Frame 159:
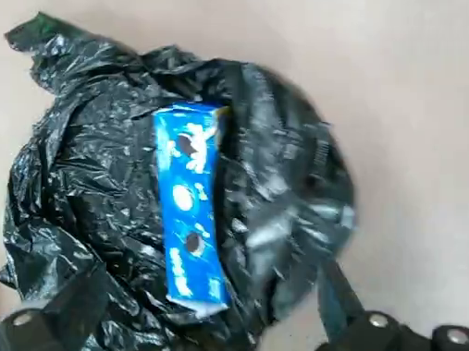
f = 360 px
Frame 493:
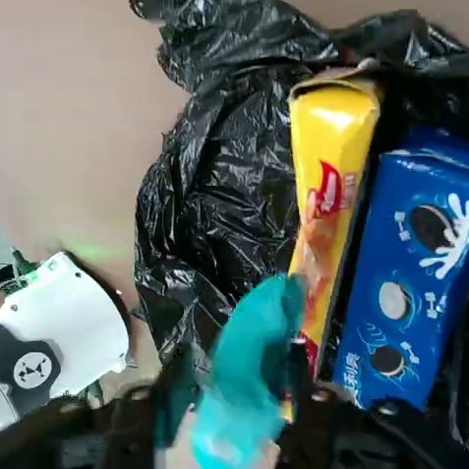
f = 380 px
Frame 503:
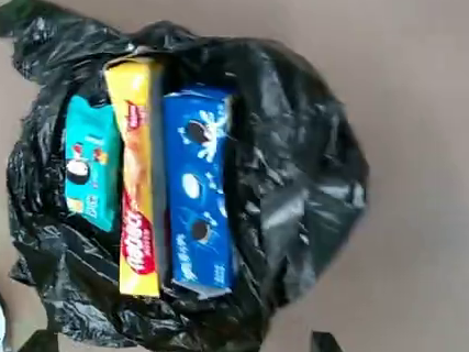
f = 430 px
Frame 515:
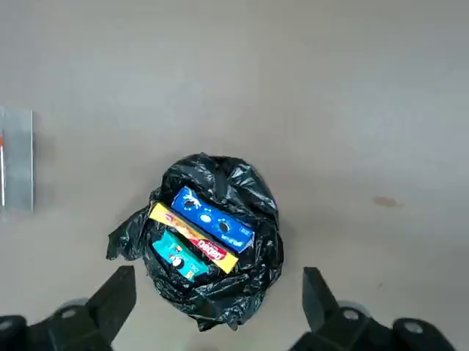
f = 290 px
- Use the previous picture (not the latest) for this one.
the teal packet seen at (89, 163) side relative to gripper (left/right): left
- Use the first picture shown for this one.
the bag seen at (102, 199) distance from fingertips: 27.7 cm
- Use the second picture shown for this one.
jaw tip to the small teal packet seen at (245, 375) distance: 0.8 cm
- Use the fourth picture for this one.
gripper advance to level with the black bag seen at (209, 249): 39.5 cm
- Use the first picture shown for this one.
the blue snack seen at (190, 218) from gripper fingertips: 15.1 cm
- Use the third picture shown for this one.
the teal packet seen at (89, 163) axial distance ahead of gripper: 26.8 cm
